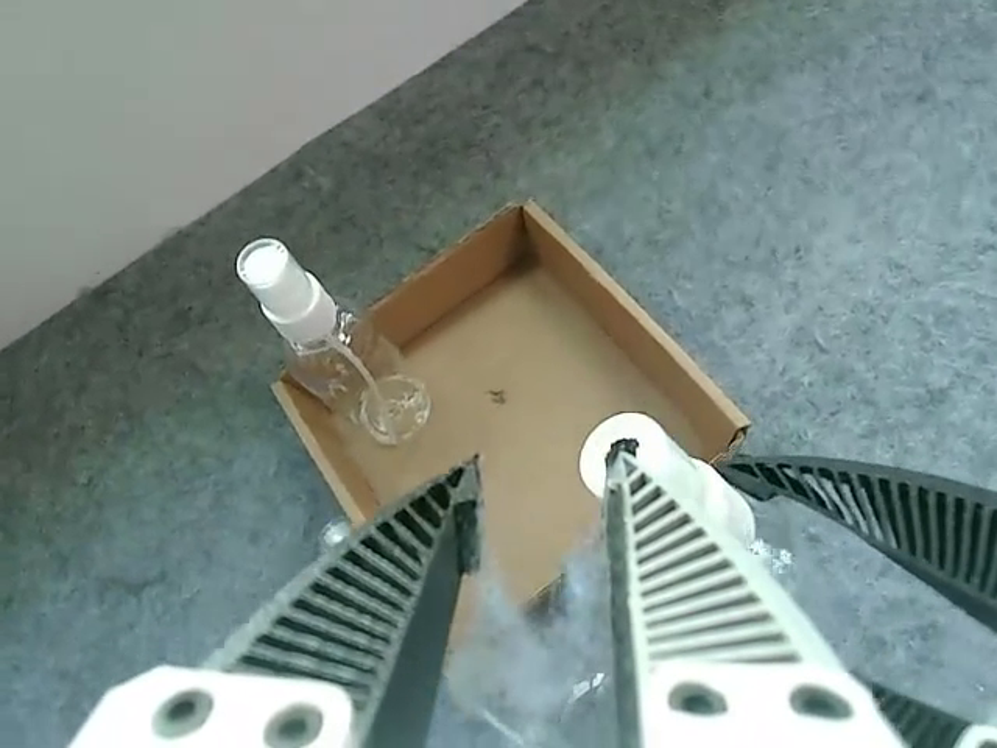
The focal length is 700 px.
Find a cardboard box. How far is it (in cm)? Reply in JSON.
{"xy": [636, 312], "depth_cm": 29.2}
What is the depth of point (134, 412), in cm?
37.9
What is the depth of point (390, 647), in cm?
9.0
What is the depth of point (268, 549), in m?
0.335
